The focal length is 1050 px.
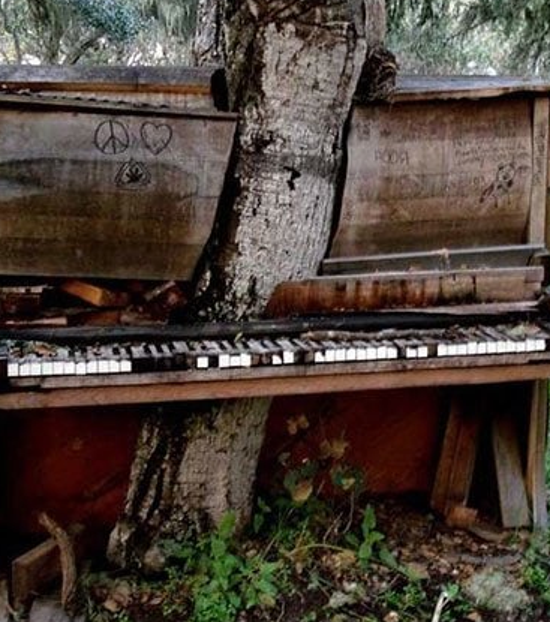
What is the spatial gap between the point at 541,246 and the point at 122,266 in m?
1.56

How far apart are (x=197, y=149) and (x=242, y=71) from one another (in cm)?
31

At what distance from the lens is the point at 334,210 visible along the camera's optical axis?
3818 mm

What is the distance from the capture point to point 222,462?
390cm

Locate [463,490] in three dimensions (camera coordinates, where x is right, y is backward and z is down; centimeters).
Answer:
(77, -433, 74)

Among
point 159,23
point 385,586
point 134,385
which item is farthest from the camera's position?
point 159,23

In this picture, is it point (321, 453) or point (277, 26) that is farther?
point (321, 453)

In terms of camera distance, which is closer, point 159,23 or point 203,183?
point 203,183

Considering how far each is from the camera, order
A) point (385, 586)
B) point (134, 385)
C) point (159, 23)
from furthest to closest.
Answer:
point (159, 23), point (385, 586), point (134, 385)

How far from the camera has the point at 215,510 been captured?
3954 mm

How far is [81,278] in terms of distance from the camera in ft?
11.7

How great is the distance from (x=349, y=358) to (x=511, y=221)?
39.7 inches

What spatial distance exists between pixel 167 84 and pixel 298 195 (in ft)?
1.97

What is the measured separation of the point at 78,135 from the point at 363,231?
111cm

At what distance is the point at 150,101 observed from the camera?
3657mm

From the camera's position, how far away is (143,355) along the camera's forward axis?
10.6 feet

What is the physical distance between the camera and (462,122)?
3.86 metres

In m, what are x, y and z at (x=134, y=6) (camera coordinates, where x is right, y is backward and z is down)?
(-2.30, -17.01, -4.97)

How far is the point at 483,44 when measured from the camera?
20.7m

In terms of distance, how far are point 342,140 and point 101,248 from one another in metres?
0.94

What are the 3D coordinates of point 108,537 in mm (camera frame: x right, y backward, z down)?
(-652, -4113, 886)

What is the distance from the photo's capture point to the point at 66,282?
357 cm
